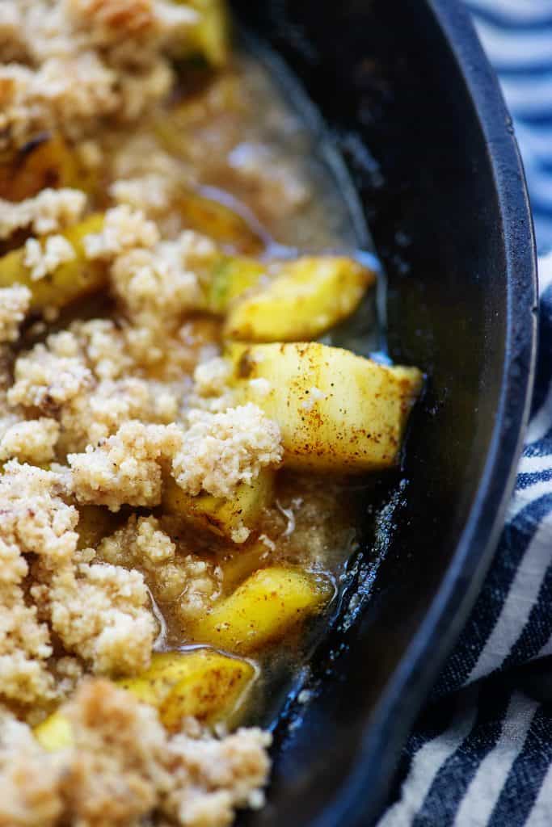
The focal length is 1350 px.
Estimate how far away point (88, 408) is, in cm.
23.8
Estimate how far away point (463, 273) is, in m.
0.24
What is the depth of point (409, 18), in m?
0.27
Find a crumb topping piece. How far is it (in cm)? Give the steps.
Location: (124, 467)
Edge pixels: (75, 495), (180, 434)
Span in the image = sqrt((180 - 75)^2 + (495 - 434)^2) = 121 px
Physical span: about 2.0 cm
Distance = focal length * physical span / span in the image = 1350 * 2.0 / 121 = 22.3 cm
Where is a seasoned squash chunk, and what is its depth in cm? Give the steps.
Location: (175, 691)
Edge pixels: (35, 731), (254, 672)
Span in the image = sqrt((254 - 35)^2 + (731 - 672)^2) = 227 px
Physical span: about 3.6 cm
Distance = focal length * physical span / span in the image = 1350 * 3.6 / 227 = 21.4 cm
